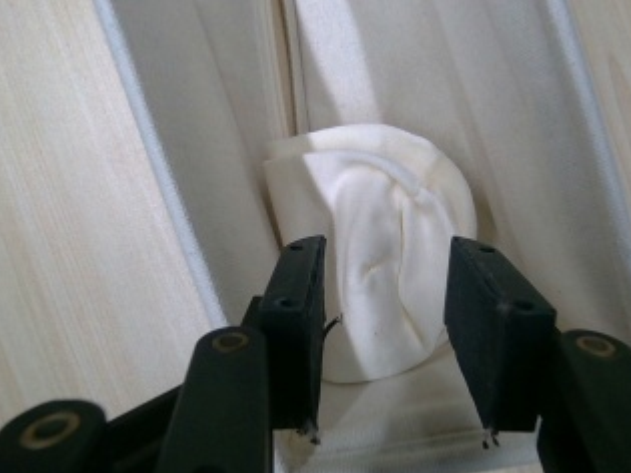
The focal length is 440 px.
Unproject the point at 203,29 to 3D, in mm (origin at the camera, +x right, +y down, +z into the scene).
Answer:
(-49, -91, 194)

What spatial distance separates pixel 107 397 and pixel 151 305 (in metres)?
0.05

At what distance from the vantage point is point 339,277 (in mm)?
147

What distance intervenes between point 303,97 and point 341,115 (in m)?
0.02

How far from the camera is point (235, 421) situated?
0.05 metres

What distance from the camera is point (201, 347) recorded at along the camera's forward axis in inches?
2.72

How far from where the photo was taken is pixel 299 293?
0.258 feet

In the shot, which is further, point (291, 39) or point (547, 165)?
point (291, 39)

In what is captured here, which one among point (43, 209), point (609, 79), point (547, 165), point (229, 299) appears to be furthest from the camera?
point (43, 209)

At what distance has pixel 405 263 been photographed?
0.15m

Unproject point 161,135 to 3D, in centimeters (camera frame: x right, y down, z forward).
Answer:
(-3.6, -2.3, 10.4)

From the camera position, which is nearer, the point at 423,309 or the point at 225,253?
the point at 225,253

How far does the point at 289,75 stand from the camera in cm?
19.7

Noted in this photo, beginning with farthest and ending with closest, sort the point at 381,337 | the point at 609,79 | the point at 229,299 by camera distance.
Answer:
the point at 609,79
the point at 381,337
the point at 229,299

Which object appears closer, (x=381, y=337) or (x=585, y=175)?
(x=585, y=175)

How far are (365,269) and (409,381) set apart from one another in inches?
1.55

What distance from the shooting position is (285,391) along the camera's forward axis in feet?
0.25

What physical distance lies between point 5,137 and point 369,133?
176 millimetres

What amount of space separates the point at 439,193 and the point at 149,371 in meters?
0.16

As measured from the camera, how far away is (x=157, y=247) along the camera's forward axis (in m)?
0.21

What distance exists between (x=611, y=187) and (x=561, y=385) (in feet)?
0.18

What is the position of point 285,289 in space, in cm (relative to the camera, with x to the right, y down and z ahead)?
(-0.5, 1.0, 8.0)

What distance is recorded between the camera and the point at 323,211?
157 mm
